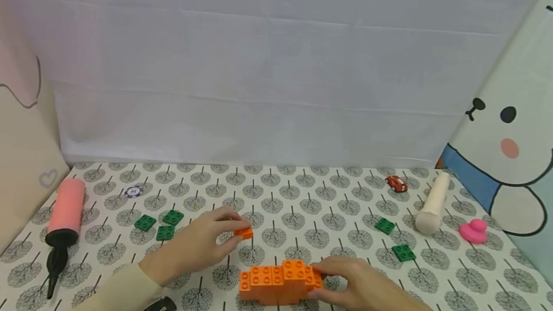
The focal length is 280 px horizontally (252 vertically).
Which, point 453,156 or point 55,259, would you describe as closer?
point 55,259

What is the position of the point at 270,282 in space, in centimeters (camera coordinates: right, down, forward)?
(-1.0, 20.7, 42.3)

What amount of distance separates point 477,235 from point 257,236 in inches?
17.49

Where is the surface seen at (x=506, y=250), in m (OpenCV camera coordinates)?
(0.449, 0.206, 0.595)

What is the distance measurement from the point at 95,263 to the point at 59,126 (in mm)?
401

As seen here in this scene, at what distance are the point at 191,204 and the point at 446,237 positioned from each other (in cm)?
54.6

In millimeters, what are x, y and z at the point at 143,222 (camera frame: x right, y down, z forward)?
(-274, 153, 566)

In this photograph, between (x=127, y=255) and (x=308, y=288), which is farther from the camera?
(x=127, y=255)

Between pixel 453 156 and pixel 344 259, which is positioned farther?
pixel 453 156

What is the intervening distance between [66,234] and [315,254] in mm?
466

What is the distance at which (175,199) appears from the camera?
635mm

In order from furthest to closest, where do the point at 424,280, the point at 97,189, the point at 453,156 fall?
the point at 453,156
the point at 97,189
the point at 424,280

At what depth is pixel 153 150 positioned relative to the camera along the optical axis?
0.70 meters

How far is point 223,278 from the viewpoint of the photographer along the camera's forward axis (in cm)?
49.9

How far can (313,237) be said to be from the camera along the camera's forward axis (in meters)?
0.58

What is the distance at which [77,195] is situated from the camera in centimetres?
57.7

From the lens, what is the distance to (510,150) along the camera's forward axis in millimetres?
623

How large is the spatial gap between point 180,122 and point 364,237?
1.621ft

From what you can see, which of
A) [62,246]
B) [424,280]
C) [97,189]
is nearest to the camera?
[62,246]

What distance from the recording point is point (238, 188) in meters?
0.68

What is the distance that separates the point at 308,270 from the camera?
1.451ft

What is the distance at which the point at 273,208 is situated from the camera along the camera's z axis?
2.089ft

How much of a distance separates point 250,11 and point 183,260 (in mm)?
469
